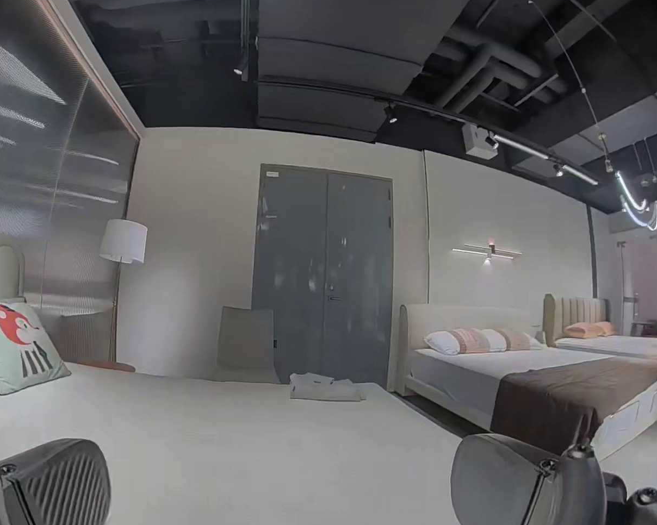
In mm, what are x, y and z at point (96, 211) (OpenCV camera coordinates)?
(-1943, -486, 2110)

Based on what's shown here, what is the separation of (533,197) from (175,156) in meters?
4.719

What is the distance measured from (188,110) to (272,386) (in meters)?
3.173

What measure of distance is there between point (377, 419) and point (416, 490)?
0.444 meters

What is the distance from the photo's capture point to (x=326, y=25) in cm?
178.3

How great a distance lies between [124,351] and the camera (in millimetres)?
2461

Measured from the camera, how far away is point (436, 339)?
280.0 cm

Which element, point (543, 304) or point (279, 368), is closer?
point (279, 368)

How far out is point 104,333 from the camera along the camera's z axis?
2224 mm

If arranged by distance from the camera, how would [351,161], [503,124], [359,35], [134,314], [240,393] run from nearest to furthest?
[240,393] < [359,35] < [134,314] < [351,161] < [503,124]

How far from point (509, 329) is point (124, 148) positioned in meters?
4.627

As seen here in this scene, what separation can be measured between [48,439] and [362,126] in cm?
346.2

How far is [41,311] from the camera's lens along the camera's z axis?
136.4 centimetres

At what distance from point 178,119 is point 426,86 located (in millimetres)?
3040

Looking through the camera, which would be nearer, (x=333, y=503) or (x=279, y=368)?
(x=333, y=503)

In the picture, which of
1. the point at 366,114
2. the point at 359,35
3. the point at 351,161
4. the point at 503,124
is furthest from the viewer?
the point at 503,124

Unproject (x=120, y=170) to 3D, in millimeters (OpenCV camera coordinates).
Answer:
(-2008, -965, 2507)

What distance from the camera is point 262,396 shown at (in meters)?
1.123

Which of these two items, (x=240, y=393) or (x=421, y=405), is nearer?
(x=240, y=393)

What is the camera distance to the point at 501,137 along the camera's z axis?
286.2 cm

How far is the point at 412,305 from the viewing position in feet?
10.236

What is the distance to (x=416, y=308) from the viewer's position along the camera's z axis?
3.098 metres

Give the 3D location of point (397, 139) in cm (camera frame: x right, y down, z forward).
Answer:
(85.3, -148.3, 353.2)
